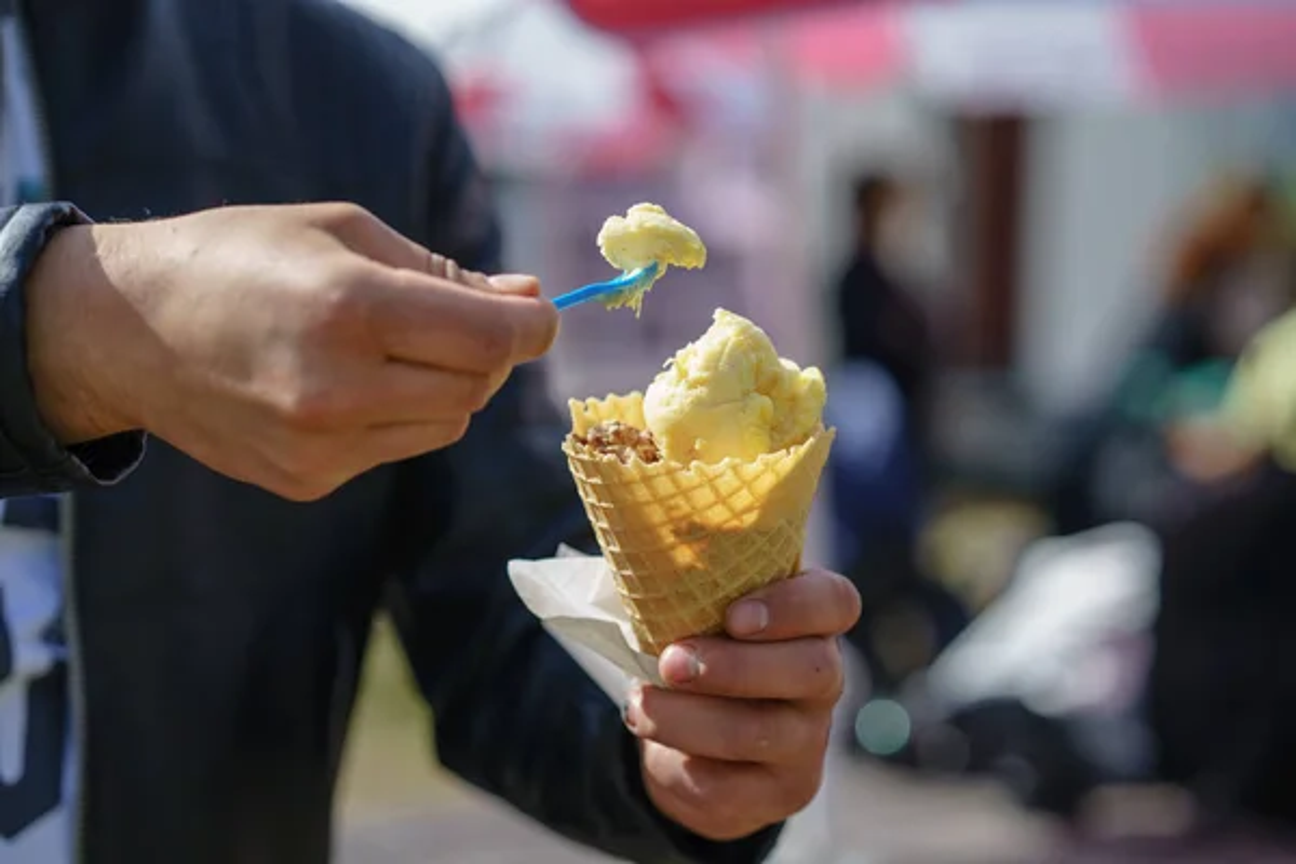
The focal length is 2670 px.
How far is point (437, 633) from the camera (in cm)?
96.4
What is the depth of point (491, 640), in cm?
94.7
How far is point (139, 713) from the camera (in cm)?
88.0
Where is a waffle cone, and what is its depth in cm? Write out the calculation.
Location: (692, 523)
Endpoints: (586, 508), (804, 541)
Size in pixels = √((804 - 586)² + (541 - 508)²) = 220 px
True size ≈ 6.7 cm
Distance = focal length · true size / size in pixels = 2670 · 6.7 / 220 = 81.3 cm
